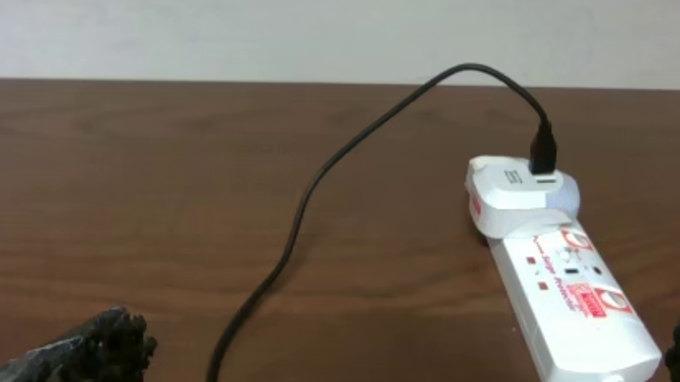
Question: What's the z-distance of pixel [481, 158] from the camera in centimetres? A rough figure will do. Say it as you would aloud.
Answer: thirty-seven centimetres

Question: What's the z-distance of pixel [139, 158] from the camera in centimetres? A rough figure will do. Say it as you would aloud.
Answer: forty-seven centimetres

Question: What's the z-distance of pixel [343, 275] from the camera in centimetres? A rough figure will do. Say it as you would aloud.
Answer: thirty-five centimetres

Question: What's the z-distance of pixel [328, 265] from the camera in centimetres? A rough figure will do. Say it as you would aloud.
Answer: thirty-six centimetres

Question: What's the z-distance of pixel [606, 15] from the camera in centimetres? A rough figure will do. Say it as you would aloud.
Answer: fifty-seven centimetres

